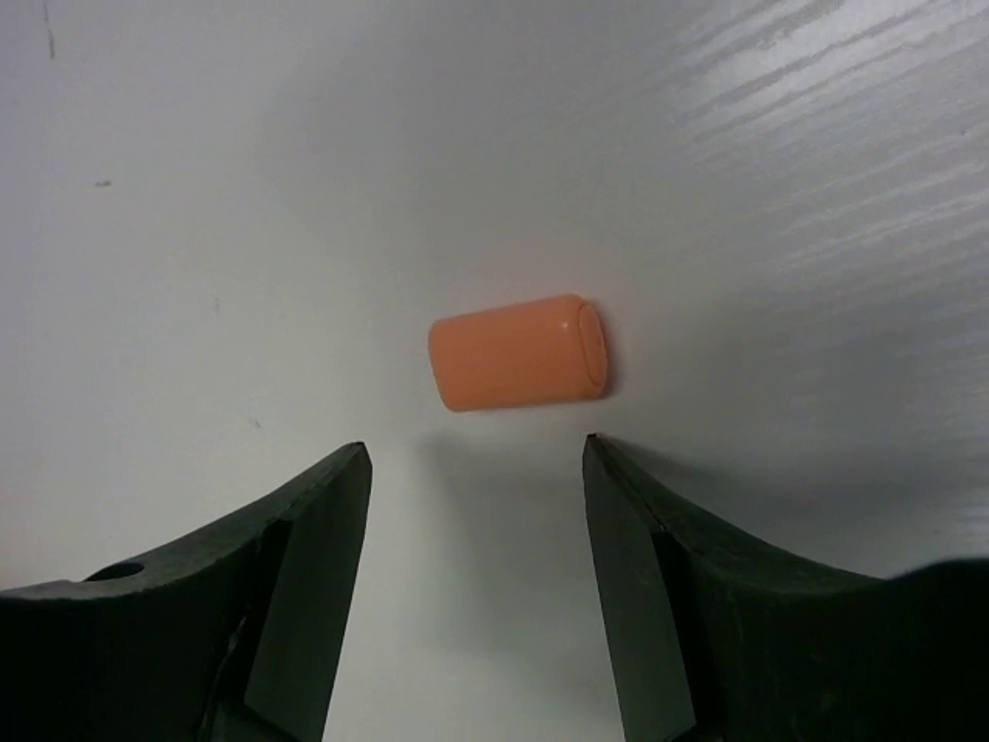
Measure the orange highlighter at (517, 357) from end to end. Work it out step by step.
Actual size ≈ 4.0 cm
Edges: (434, 373), (603, 342)
Size in pixels = √((603 − 434)² + (373 − 342)²) = 172 px
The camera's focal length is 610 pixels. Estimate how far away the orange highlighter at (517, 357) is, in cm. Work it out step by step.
Distance = focal length × actual size / size in pixels = 610 × 4.0 / 172 = 14.2 cm
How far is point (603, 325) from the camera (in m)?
0.14
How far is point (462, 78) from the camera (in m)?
0.14
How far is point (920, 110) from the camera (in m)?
0.10
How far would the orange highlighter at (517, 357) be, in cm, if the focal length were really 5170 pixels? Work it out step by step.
Distance = focal length × actual size / size in pixels = 5170 × 4.0 / 172 = 120.2 cm
